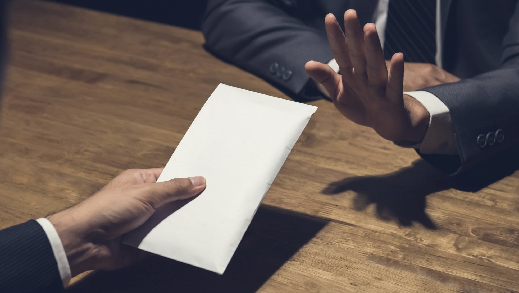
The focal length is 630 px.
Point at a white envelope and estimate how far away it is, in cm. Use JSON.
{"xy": [229, 172], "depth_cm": 67.6}
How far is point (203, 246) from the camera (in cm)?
63.0
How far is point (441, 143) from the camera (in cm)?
81.8
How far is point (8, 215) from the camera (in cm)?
73.3
